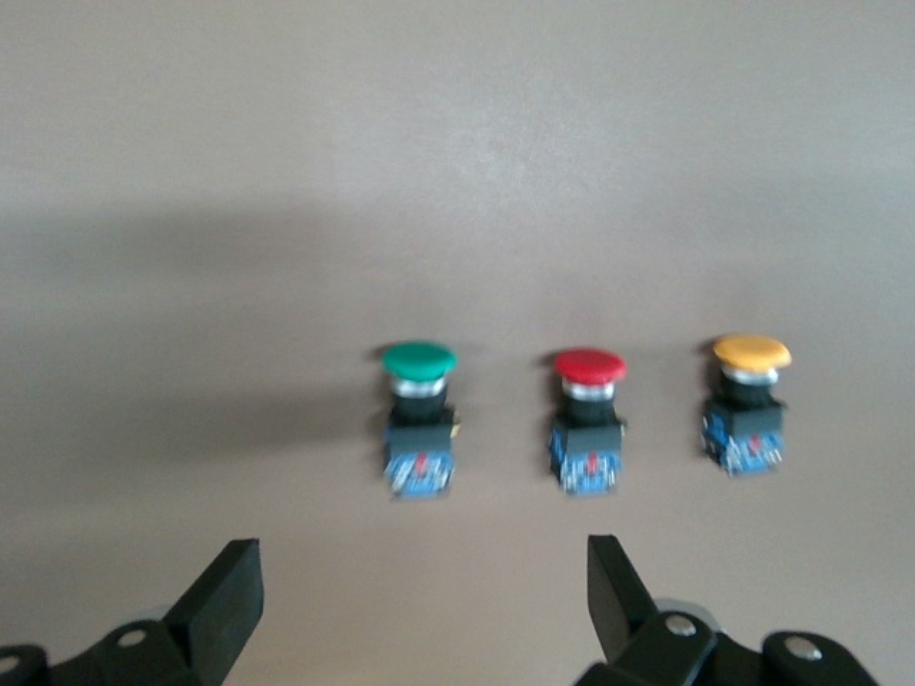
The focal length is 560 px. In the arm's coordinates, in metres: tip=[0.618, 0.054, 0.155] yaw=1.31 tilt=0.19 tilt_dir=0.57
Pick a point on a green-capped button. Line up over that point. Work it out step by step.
Green-capped button: pixel (418, 360)
Going straight down, the gripper lands at: (403, 406)
Error right in the image ≈ 0.008 m
Error up in the image ≈ 0.023 m
Image right, in the arm's axes = (cos(yaw), sin(yaw)) = (cos(1.31), sin(1.31)) = (0.258, 0.966)
Image up, in the arm's axes = (-sin(yaw), cos(yaw)) = (-0.966, 0.258)
Move = error right · image right + error up · image up = 0.008 · (0.258, 0.966) + 0.023 · (-0.966, 0.258) = (-0.020, 0.014) m
Goal = tip + move = (0.618, 0.054) + (-0.020, 0.014) = (0.598, 0.068) m
Length of the move = √((-0.020)² + 0.014²) = 0.024 m
Lined up before the move (within 0.02 m)? 0.024 ≥ 0.02, so no
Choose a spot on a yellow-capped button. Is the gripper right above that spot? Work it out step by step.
Yellow-capped button: pixel (748, 353)
Going straight down, the gripper lands at: (403, 406)
Error right in the image ≈ 0.193 m
Error up in the image ≈ 0.016 m
Image right, in the arm's axes = (cos(yaw), sin(yaw)) = (cos(1.31), sin(1.31)) = (0.258, 0.966)
Image up, in the arm's axes = (-sin(yaw), cos(yaw)) = (-0.966, 0.258)
Move = error right · image right + error up · image up = 0.193 · (0.258, 0.966) + 0.016 · (-0.966, 0.258) = (0.034, 0.191) m
Goal = tip + move = (0.618, 0.054) + (0.034, 0.191) = (0.652, 0.245) m
Length of the move = √(0.034² + 0.191²) = 0.194 m
Lined up (within 0.02 m)? 0.194 ≥ 0.02, so no
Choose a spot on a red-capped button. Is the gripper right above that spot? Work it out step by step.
Red-capped button: pixel (582, 365)
Going straight down, the gripper lands at: (403, 406)
Error right in the image ≈ 0.098 m
Error up in the image ≈ 0.015 m
Image right, in the arm's axes = (cos(yaw), sin(yaw)) = (cos(1.31), sin(1.31)) = (0.258, 0.966)
Image up, in the arm's axes = (-sin(yaw), cos(yaw)) = (-0.966, 0.258)
Move = error right · image right + error up · image up = 0.098 · (0.258, 0.966) + 0.015 · (-0.966, 0.258) = (0.011, 0.099) m
Goal = tip + move = (0.618, 0.054) + (0.011, 0.099) = (0.629, 0.153) m
Length of the move = √(0.011² + 0.099²) = 0.100 m
Lined up (within 0.02 m)? 0.100 ≥ 0.02, so no
